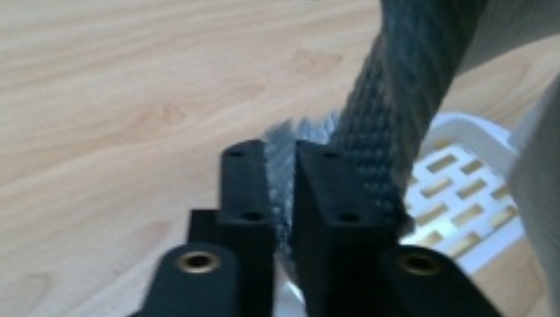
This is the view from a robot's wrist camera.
depth from camera for the spot at x=150, y=215
Measure in mm. Just the number.
Answer:
206
How much farther away does the spot at x=117, y=120 sit than the spot at x=71, y=294? Measure in mm. Just the number.
Answer:
68
Find how much deeper the spot at x=199, y=10 is than the spot at x=106, y=192 in this image. Measure in mm. Just the number.
Answer:
123
I want to know how far the spot at x=334, y=94 is from the camera. Measure in mm. Just the number.
Answer:
299
What's the camera depth reading for the spot at x=250, y=85? Measure in mm. Just the number.
Answer:
286
